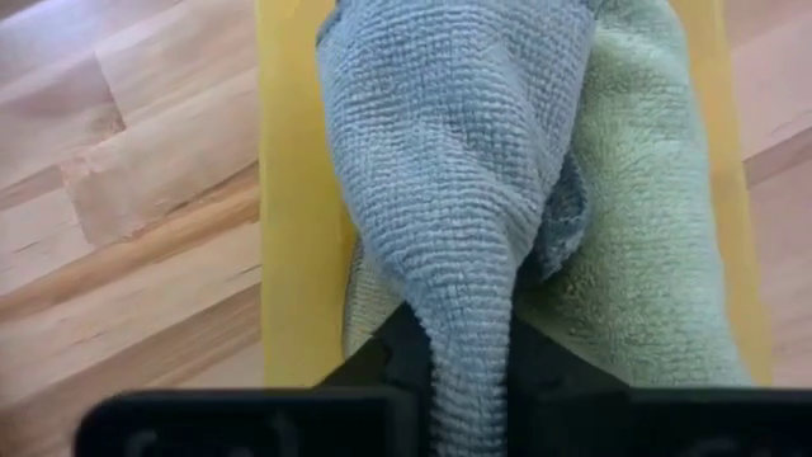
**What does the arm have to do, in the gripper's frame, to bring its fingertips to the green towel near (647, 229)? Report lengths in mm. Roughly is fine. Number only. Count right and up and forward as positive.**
[41, 26, -13]

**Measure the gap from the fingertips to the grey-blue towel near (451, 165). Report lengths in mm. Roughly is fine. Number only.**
47

